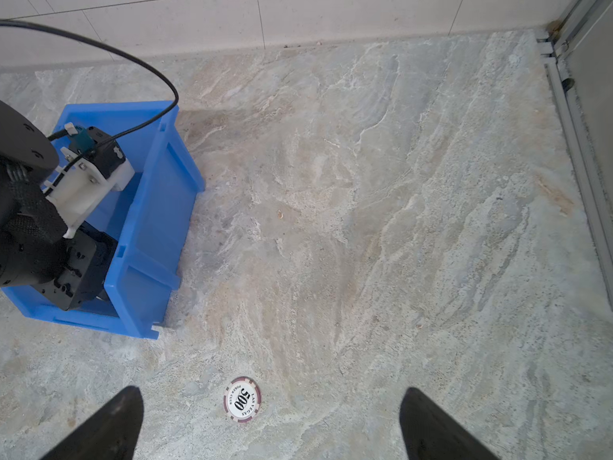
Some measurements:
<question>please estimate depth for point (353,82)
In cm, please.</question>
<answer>~44.2cm.</answer>
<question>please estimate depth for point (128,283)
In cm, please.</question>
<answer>~23.5cm.</answer>
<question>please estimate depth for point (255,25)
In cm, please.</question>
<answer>~46.9cm.</answer>
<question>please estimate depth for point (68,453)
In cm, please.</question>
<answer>~5.4cm.</answer>
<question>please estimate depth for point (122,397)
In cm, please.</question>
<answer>~7.4cm.</answer>
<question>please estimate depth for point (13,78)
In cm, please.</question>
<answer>~52.7cm.</answer>
